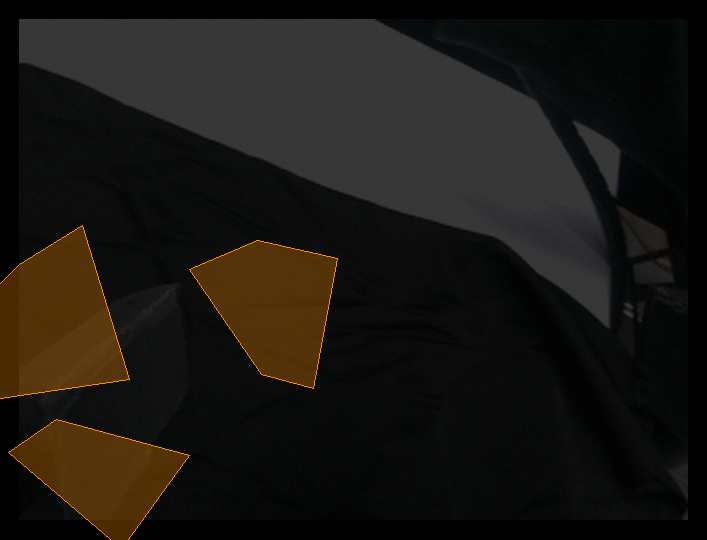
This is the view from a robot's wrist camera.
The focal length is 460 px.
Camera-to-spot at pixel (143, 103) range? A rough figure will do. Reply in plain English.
Looks like 0.23 metres.
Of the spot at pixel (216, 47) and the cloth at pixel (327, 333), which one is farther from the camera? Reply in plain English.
The spot at pixel (216, 47) is the farther one.
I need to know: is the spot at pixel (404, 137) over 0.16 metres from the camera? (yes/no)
Yes
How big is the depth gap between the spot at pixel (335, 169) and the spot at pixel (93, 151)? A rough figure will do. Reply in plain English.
I'd say 0.04 metres.
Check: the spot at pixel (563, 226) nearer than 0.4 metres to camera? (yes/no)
Yes
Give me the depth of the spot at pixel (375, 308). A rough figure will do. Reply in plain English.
Estimated at 0.19 metres.
